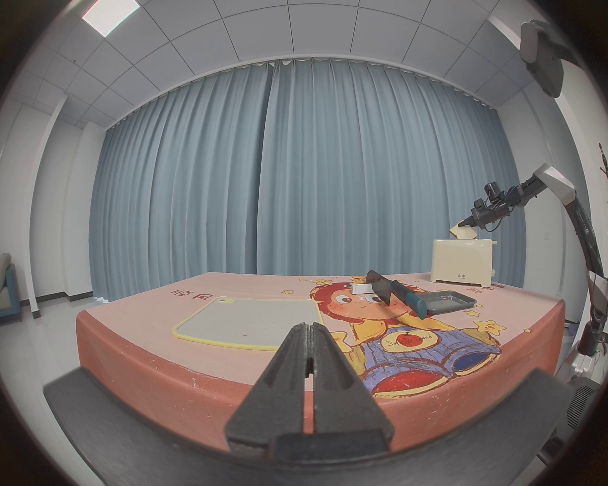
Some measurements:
### I want to know how far point (276,335) is from the camera.
23.4 cm

### Of point (155,228) and point (342,313), which sits deeper in the scene?
point (155,228)

### whats closer to the camera point (288,204) or point (396,383)
point (396,383)

### farther from camera: point (321,173) or point (180,320)?
point (321,173)

### Based on this photo, what's the distance between point (288,204) and point (321,173)?
33.7 cm

### What is the distance between point (155,228) and point (396,383), measured point to point?
193.7 cm

